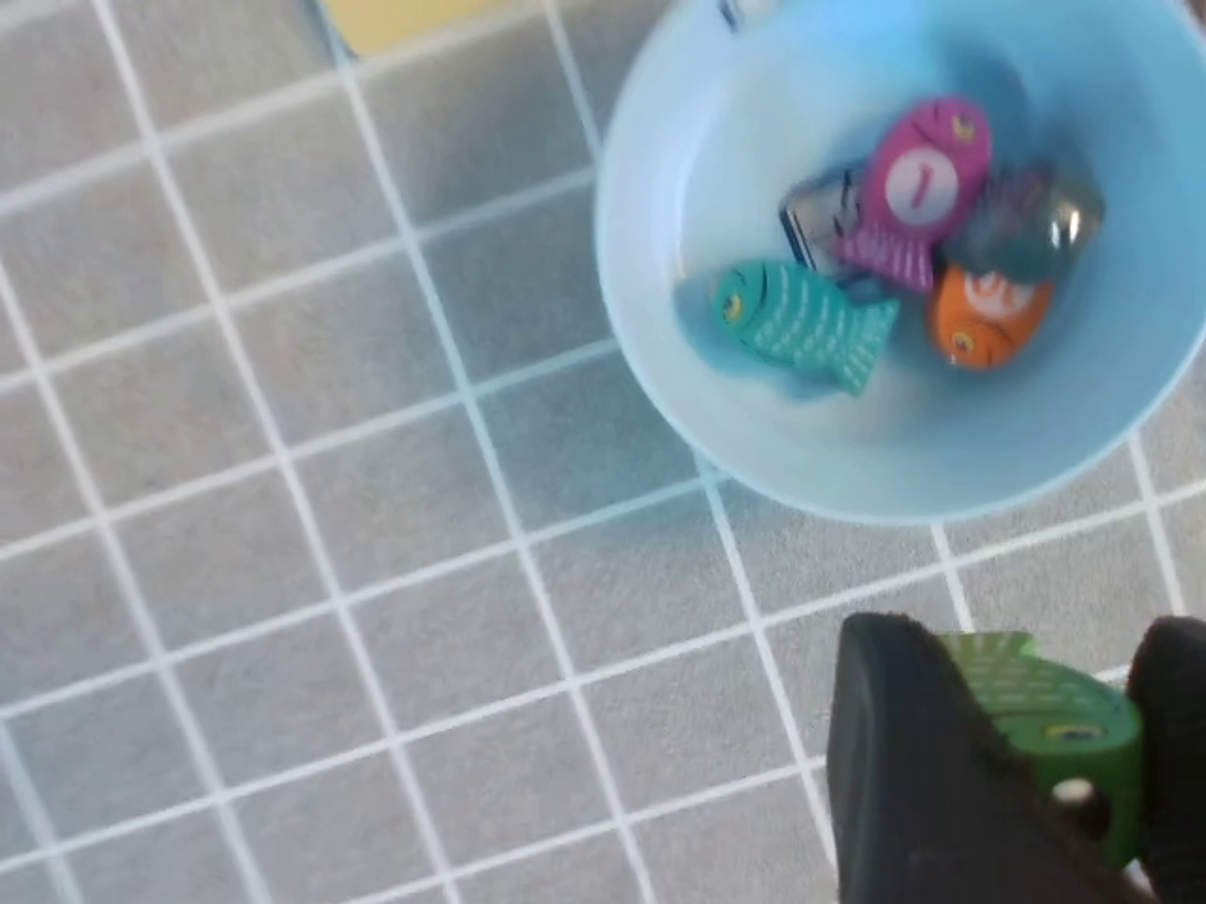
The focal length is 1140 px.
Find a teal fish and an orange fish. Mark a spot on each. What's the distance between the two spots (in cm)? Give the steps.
Teal fish: pixel (784, 311), depth ≈ 24.3 cm
Orange fish: pixel (986, 319), depth ≈ 24.4 cm
Difference in the image plane ≈ 4.2 cm
Depth difference = 24.4 - 24.3 = 0.1 cm
Distance = √(difference in the image plane² + depth difference²) = √(4.2² + 0.1²) = 4.2 cm
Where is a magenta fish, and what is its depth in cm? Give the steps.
Pixel: (931, 164)
Edges: (882, 275), (961, 98)
Size in the image = √((961 - 882)² + (275 - 98)²) = 194 px
Real size ≈ 3.9 cm
Distance = focal length · real size / size in the image = 1140 · 3.9 / 194 = 22.9 cm
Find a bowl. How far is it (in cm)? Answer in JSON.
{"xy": [1090, 85], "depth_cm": 23.3}
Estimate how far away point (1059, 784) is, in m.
0.10
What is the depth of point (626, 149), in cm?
21.9
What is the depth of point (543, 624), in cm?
27.4
